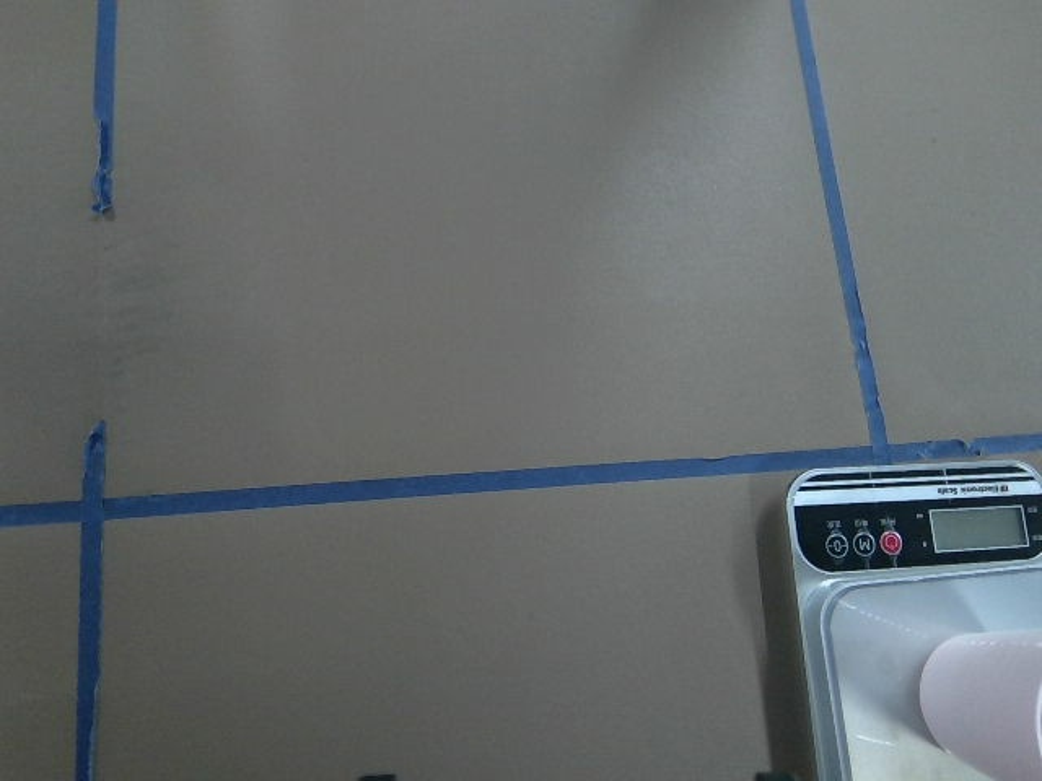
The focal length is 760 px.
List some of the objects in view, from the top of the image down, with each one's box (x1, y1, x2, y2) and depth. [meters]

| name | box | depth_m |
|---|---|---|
| blue tape | [93, 0, 117, 213] | 0.404 |
| blue tape | [75, 423, 106, 781] | 0.362 |
| blue tape | [0, 433, 1042, 527] | 0.403 |
| silver electronic scale | [786, 462, 1042, 781] | 0.379 |
| pink cup | [920, 630, 1042, 781] | 0.305 |

